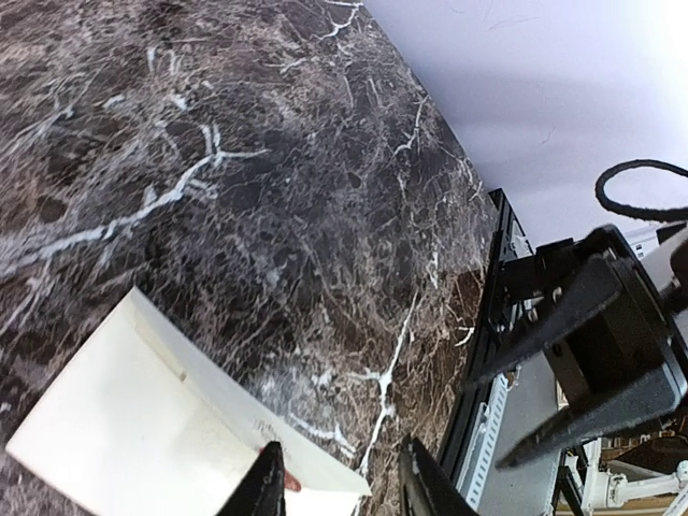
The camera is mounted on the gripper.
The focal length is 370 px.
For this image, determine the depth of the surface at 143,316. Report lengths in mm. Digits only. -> 175
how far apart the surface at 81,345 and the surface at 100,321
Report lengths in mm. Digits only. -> 16
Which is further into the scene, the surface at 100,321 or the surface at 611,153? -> surface at 611,153
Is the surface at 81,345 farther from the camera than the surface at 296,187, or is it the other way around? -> surface at 296,187
